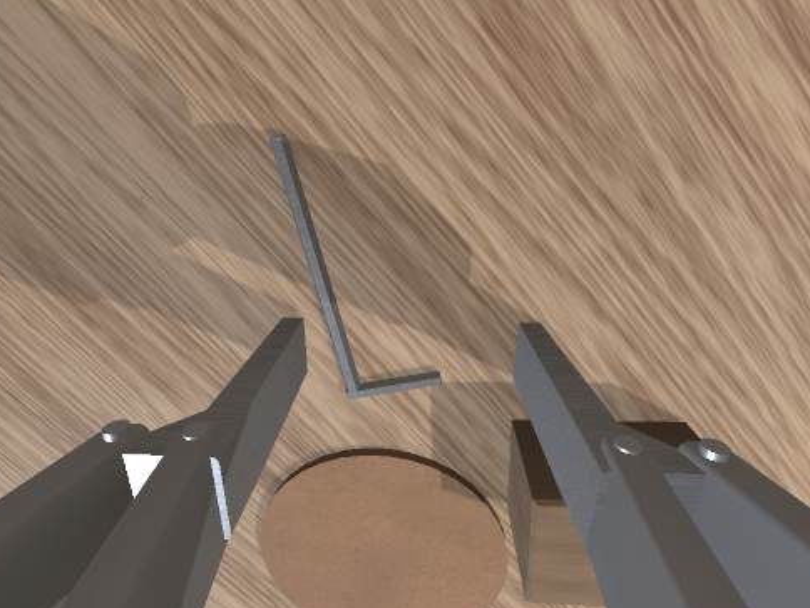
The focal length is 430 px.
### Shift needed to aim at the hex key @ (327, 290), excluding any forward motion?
2.6cm left, then 1.9cm up.

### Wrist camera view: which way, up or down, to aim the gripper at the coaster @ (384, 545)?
Down.

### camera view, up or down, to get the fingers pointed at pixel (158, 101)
Up.

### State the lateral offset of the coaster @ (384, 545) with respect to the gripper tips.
0.9cm left.

